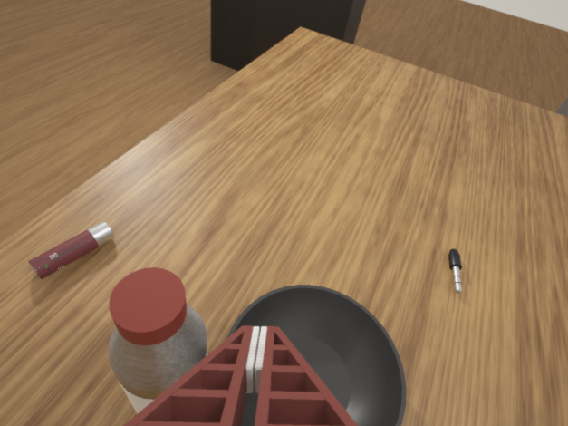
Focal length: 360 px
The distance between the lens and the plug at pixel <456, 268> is 362 millimetres.
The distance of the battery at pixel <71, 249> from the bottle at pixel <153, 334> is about 205 millimetres.
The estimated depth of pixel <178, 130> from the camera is 461 millimetres.
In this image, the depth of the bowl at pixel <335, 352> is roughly 290 millimetres.
